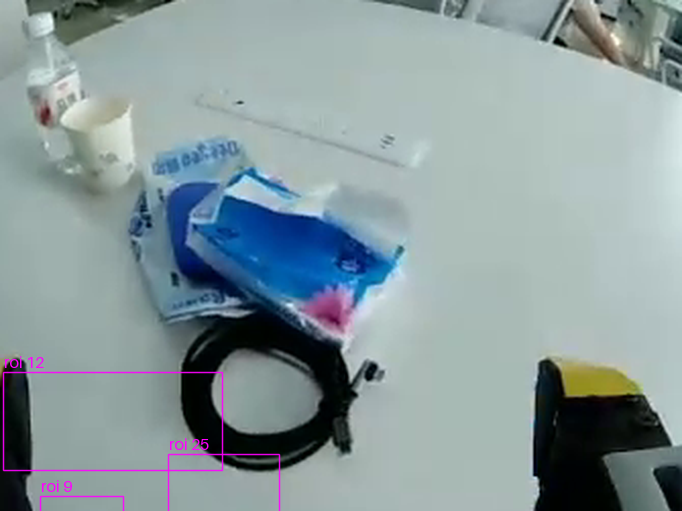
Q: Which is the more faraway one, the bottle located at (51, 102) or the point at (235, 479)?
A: bottle located at (51, 102)
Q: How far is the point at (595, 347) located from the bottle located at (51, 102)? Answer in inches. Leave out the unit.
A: 21.8
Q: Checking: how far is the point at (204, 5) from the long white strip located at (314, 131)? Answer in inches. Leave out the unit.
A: 25.8
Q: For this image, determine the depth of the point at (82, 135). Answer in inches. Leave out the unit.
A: 13.3
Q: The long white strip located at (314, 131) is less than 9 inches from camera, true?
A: No.
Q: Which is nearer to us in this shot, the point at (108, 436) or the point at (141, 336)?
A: point at (108, 436)
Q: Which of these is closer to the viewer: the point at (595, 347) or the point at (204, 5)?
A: point at (595, 347)
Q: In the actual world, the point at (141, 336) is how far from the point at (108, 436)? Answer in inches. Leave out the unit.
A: 3.3
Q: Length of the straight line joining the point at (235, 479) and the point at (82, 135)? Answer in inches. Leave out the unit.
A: 12.7
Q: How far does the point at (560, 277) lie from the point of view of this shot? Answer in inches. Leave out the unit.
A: 14.3
